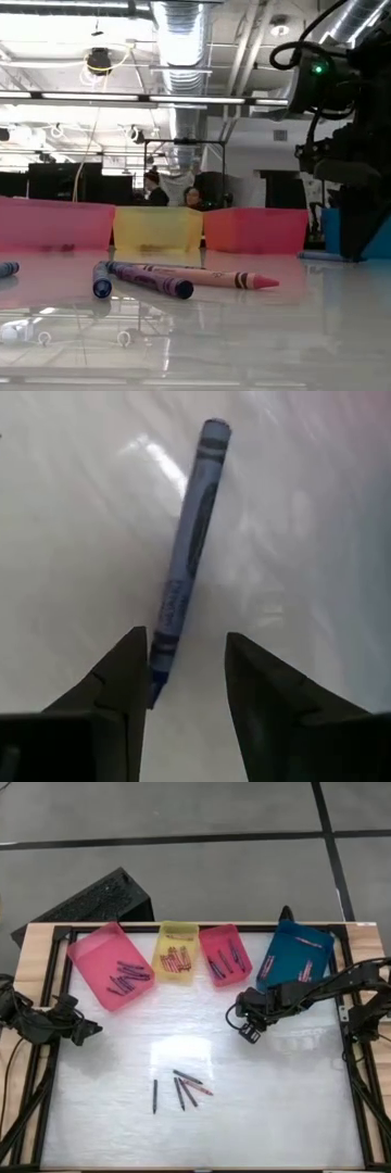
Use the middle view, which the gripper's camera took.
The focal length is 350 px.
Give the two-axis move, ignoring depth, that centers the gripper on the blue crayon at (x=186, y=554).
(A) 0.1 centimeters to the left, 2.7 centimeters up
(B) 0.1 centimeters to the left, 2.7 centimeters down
A
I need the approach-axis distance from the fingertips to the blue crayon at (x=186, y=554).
0.8 centimeters
